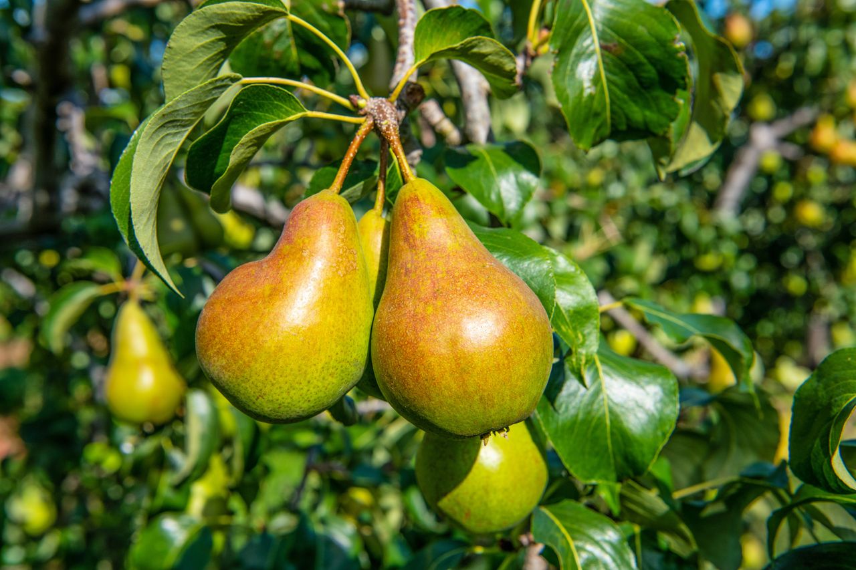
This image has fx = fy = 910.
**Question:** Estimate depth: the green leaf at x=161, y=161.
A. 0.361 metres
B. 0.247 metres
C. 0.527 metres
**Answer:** A. 0.361 metres

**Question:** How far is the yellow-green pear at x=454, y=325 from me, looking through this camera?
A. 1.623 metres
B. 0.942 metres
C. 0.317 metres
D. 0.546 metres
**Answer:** C. 0.317 metres

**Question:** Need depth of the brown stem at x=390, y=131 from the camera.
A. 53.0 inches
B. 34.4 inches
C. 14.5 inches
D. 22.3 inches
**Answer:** C. 14.5 inches

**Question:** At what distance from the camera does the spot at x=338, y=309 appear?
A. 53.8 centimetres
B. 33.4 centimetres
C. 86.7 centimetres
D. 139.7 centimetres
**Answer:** B. 33.4 centimetres

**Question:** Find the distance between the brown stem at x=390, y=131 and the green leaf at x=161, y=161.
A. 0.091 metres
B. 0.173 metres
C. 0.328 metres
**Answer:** A. 0.091 metres

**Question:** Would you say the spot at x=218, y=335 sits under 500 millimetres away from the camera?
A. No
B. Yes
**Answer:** B. Yes

